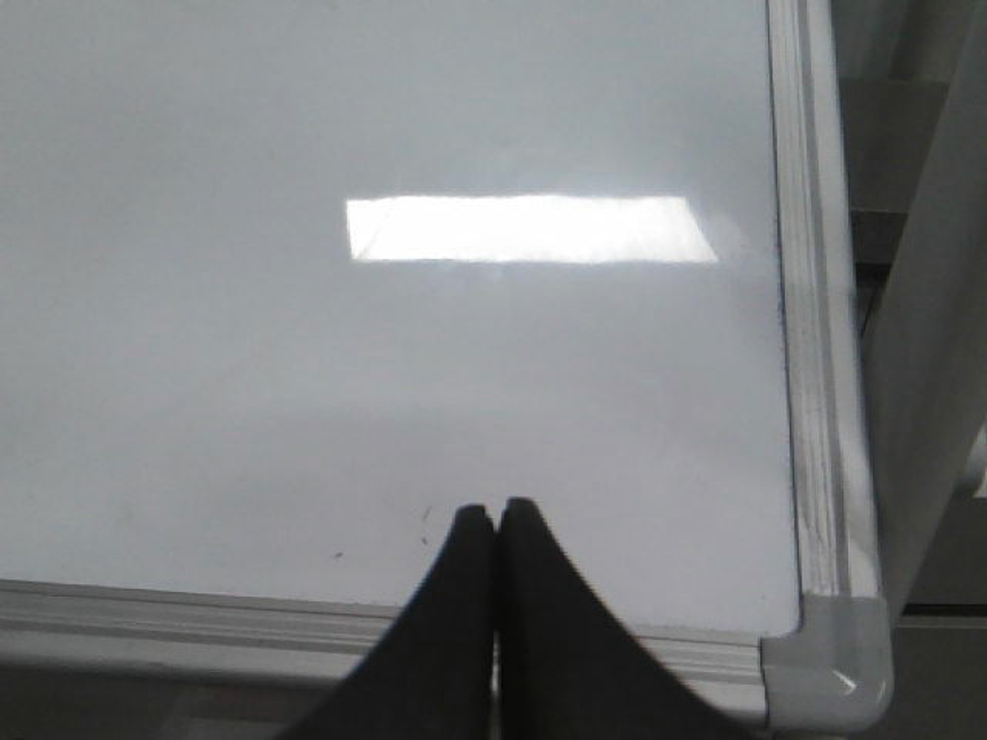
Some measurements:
Does reaching the whiteboard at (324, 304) mean moving the hand left or right?
Answer:
left
Forward gap along the gripper's pointing direction between gripper tips and the whiteboard in mm? Just the number.
Answer:
117
In the gripper frame, how far must I translate up or down so I'm aligned with the whiteboard in mm?
Answer:
up by 6
